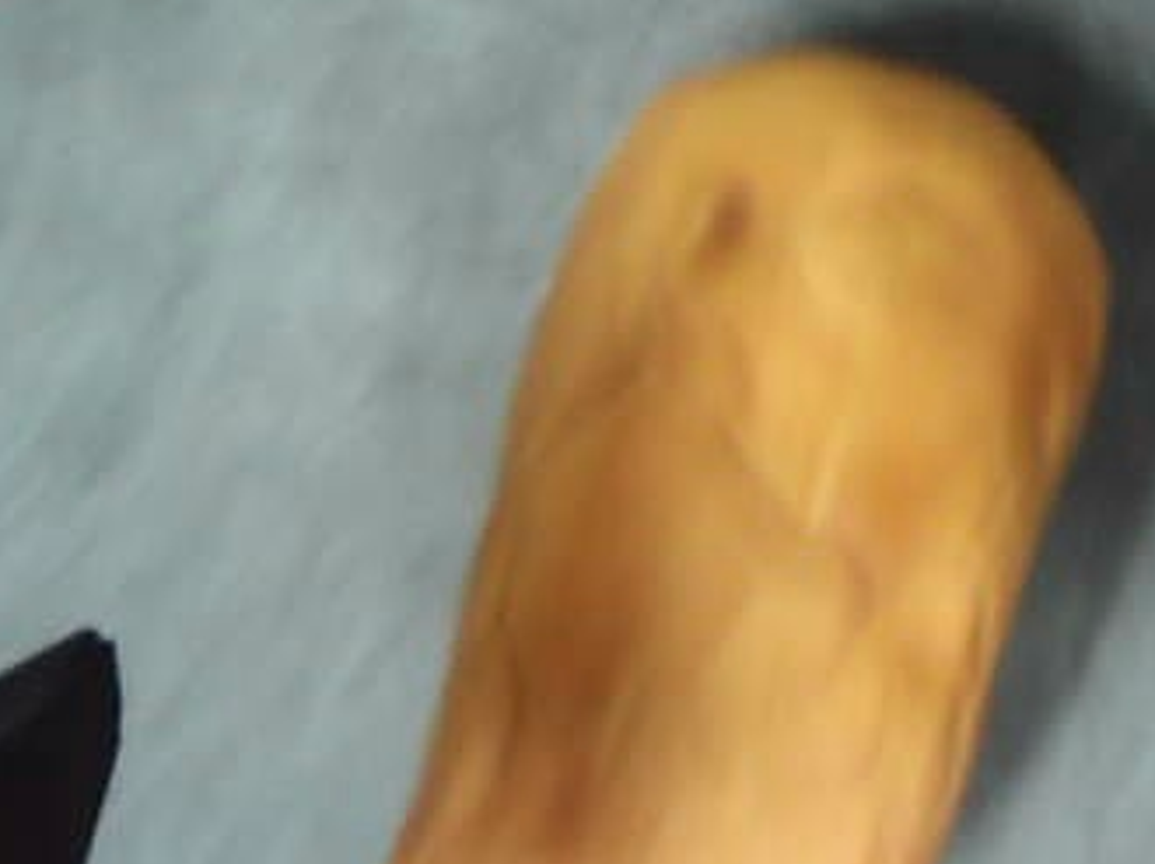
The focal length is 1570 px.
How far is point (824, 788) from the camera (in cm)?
11.7
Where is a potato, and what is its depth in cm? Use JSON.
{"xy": [820, 341], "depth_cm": 11.9}
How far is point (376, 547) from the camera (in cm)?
17.7
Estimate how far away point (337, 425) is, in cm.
17.7
